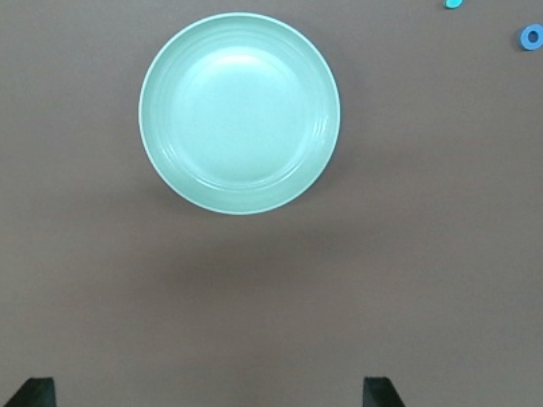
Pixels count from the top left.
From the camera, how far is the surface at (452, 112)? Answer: approx. 545 millimetres
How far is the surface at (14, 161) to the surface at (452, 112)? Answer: approx. 458 millimetres
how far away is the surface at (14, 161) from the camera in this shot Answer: approx. 527 millimetres
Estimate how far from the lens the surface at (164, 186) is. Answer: approx. 545 millimetres
